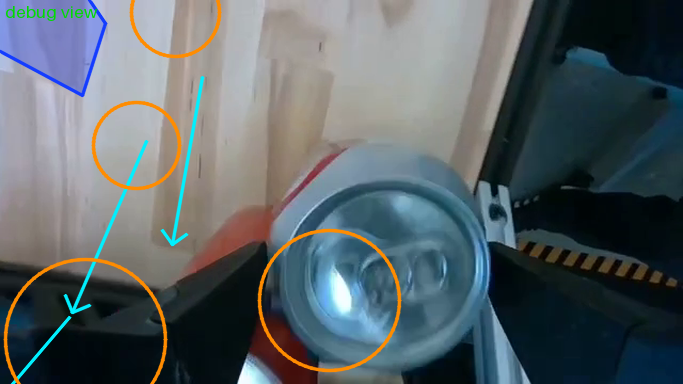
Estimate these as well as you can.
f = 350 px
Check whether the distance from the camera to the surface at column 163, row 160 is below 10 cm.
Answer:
no
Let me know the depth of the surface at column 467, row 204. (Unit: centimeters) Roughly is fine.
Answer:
~9 cm
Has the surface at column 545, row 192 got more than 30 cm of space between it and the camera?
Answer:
no
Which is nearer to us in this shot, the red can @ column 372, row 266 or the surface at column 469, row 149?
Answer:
the red can @ column 372, row 266
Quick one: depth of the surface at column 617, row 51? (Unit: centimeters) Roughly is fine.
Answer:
~19 cm
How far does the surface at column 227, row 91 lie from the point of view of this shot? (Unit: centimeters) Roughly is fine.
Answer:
~19 cm
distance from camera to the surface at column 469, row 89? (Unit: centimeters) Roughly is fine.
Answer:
~20 cm
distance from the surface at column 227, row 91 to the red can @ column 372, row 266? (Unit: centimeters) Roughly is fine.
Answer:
~15 cm
